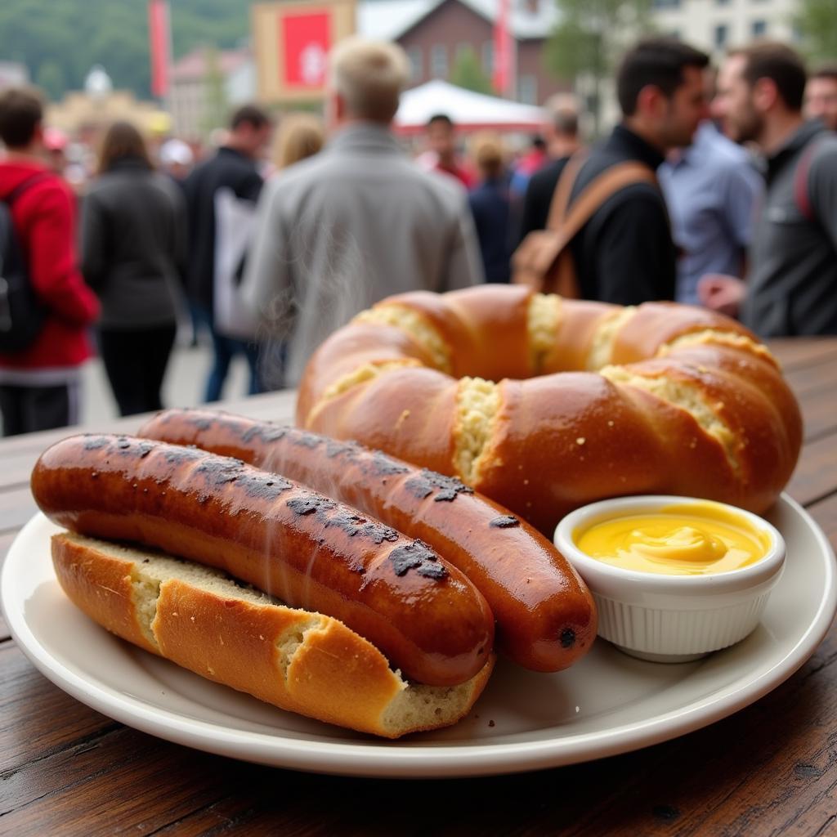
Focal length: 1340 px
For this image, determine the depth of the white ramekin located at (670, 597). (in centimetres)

39.5 centimetres

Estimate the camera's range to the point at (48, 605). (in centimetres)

43.1 centimetres

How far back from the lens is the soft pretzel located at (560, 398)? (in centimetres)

46.3 centimetres

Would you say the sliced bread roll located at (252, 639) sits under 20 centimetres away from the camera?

nope

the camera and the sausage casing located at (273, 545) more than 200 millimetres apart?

yep

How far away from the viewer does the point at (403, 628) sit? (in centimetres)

36.0 centimetres

